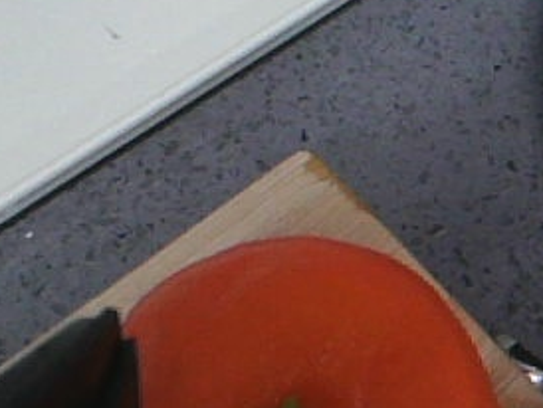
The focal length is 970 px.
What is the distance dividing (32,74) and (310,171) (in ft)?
0.258

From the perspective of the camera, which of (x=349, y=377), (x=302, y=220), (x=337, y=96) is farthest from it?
(x=337, y=96)

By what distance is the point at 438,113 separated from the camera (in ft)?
0.798

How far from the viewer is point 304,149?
0.242 m

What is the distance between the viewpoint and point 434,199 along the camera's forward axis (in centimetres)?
23.3

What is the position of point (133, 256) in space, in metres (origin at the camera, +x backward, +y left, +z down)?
(-0.233, 0.031, 0.012)

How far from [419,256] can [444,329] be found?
0.228 ft

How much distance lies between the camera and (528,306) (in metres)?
0.221

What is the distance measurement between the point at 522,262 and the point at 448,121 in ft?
0.134

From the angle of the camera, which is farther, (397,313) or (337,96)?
(337,96)

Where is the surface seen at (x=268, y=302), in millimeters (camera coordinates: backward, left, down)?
(-156, 0, 15)

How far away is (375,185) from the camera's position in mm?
236

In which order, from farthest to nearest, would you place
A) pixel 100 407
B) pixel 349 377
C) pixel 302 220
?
pixel 302 220
pixel 349 377
pixel 100 407

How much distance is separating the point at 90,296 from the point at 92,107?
0.047m

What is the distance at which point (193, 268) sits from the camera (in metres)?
0.170

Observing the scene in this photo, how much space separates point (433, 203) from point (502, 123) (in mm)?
29

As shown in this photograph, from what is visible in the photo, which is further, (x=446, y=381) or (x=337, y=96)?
(x=337, y=96)

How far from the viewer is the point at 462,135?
24.0cm

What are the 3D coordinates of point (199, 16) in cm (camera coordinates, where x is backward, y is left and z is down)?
(-25.7, 1.9, -4.9)

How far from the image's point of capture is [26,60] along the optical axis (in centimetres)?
25.5

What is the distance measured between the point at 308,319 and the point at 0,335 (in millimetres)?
98

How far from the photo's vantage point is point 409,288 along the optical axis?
0.162 metres
